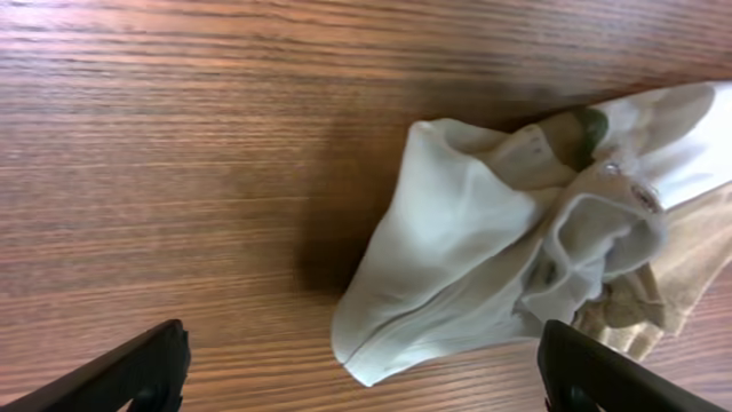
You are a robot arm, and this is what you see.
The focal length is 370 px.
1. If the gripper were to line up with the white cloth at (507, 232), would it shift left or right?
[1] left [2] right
2
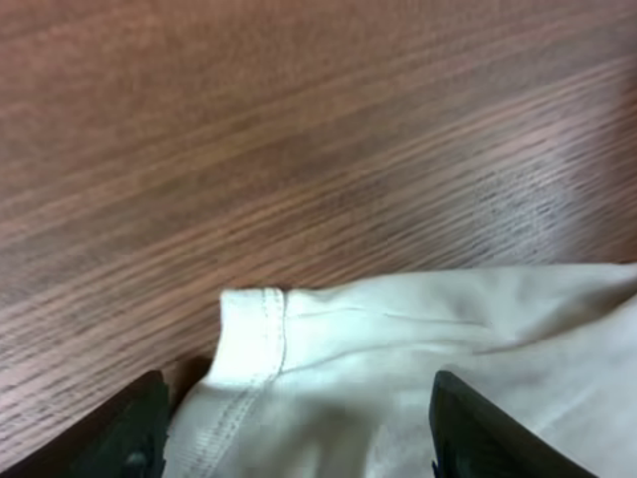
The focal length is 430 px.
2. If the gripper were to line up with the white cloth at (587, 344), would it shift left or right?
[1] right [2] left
1
